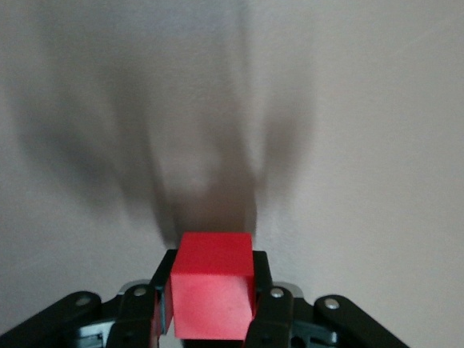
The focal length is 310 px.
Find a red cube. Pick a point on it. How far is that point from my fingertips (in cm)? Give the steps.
Where the fingertips would meet: at (216, 281), depth ≈ 16.4 cm
Red cube: at (213, 276), depth ≈ 12.8 cm
Ahead = object depth - fingertip depth = 12.8 - 16.4 = -3.6 cm
Right of the fingertips ≈ 0.1 cm
Down from the fingertips ≈ -1.6 cm
Total distance = √(ahead² + right² + down²) = √((-3.6)² + 0.1² + (-1.6)²) = 3.9 cm
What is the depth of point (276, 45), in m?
0.139
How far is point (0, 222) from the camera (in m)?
0.155
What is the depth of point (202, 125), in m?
0.149
